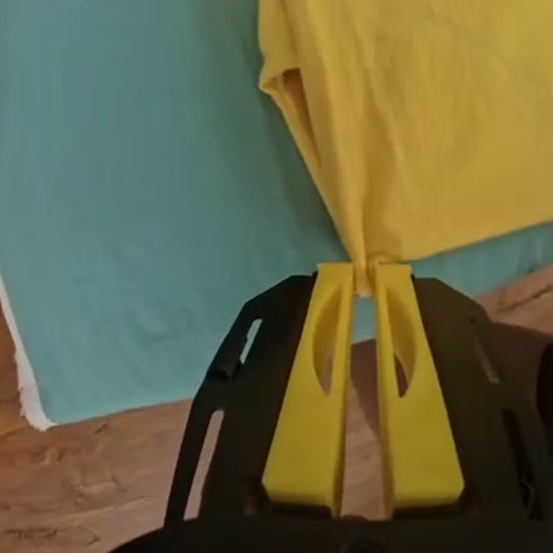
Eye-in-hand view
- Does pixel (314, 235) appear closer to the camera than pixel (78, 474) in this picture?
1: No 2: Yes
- 2
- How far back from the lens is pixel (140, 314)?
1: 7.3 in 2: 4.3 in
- 1
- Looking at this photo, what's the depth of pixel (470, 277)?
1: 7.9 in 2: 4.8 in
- 1
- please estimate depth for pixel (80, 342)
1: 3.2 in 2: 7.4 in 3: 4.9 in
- 2
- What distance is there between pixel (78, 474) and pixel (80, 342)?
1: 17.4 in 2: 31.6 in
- 2
